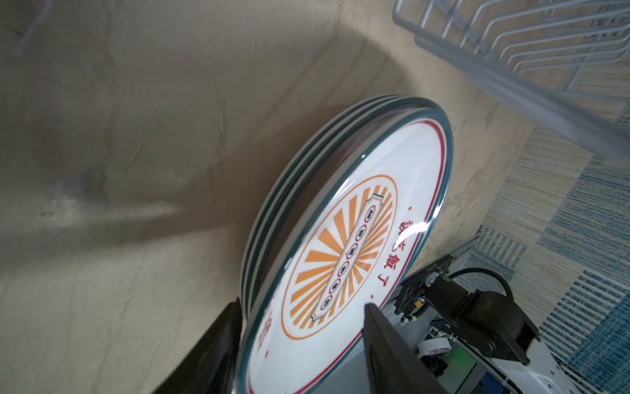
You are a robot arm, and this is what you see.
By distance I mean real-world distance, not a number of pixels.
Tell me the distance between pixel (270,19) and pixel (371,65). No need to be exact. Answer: 3 inches
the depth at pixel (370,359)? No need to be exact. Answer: 4 inches
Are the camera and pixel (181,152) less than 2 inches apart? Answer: no
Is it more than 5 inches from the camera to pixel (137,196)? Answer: no
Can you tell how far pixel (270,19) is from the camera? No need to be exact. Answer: 4 inches
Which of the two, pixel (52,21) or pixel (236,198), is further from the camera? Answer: pixel (236,198)
